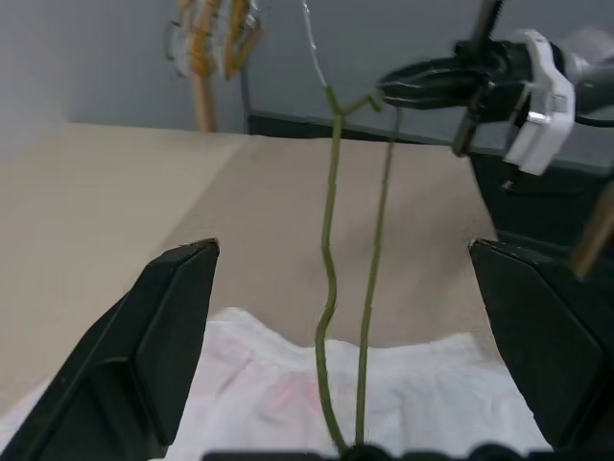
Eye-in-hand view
Is point 480,401 or point 574,314 the nearer one?
(A) point 480,401
(B) point 574,314
Answer:
(B) point 574,314
I want to know how far point 176,307 is from point 259,274.
(A) 0.206 m
(B) 0.492 m
(C) 0.318 m
Answer:
(C) 0.318 m
From the camera's point of view, is point 259,274 or point 431,393 farther away?
(A) point 431,393
(B) point 259,274
Answer:
(B) point 259,274
In the actual world, point 123,405 is how far from point 203,74?
(A) 0.370 m
(B) 0.593 m
Answer:
(B) 0.593 m
